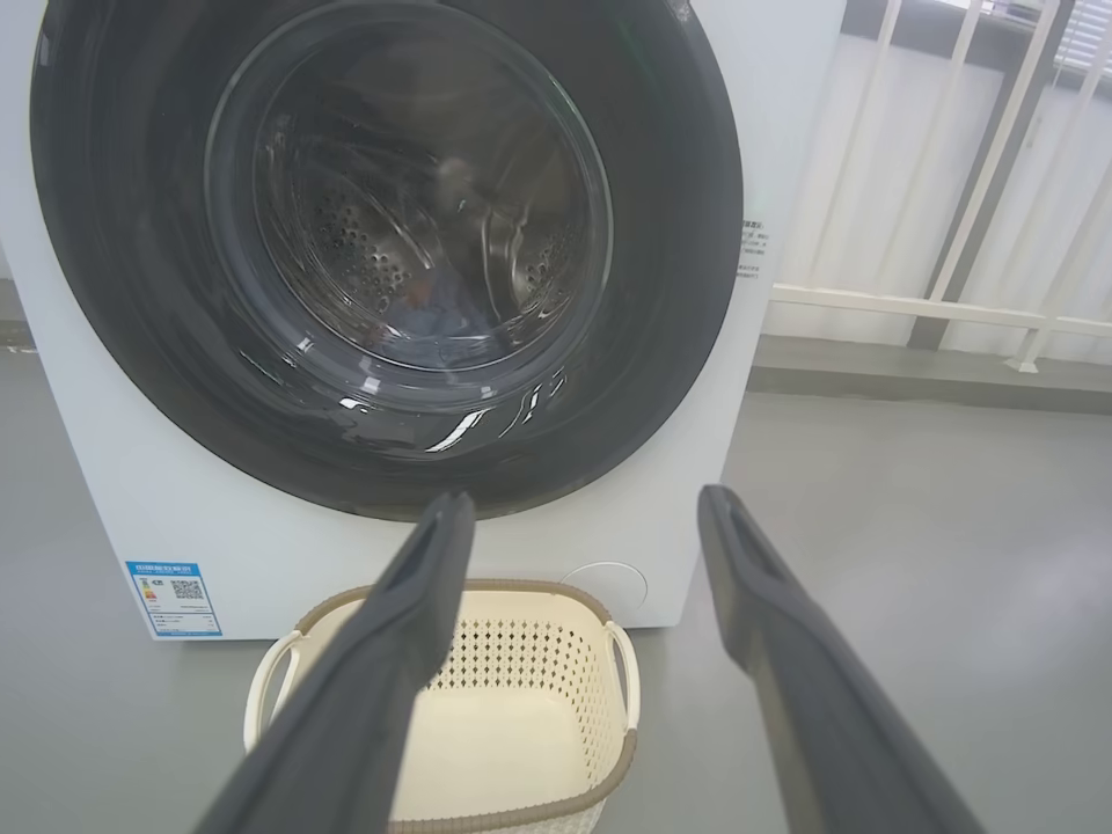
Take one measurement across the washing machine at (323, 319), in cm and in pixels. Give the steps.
True size ≈ 54.2 cm
Endpoints: (29, 319), (760, 319)
Size in the image = 760 - 29 = 731 px
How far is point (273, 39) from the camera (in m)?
0.33
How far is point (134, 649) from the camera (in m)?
0.55
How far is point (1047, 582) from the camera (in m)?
0.83
